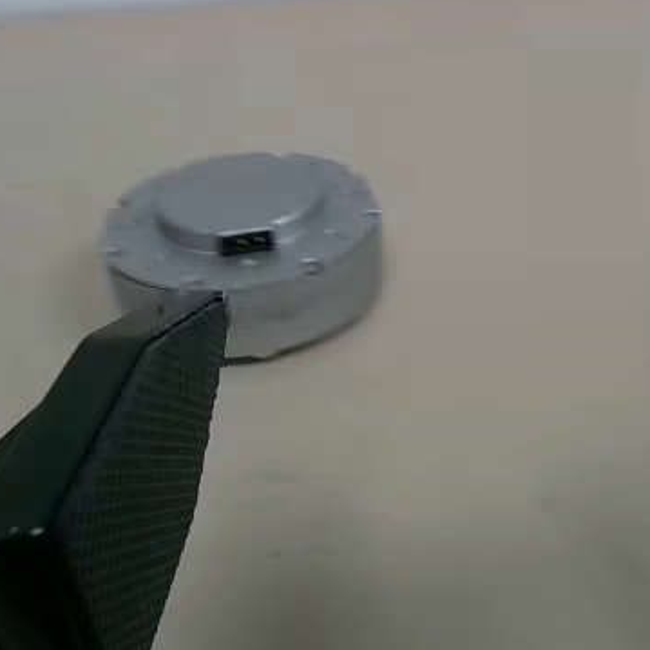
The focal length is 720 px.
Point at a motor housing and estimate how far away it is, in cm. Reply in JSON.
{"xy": [250, 312], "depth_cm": 20.1}
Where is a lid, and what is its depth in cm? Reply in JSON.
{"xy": [243, 201], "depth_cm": 21.9}
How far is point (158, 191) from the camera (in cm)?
22.7
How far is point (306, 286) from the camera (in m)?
0.20
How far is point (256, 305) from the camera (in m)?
0.20
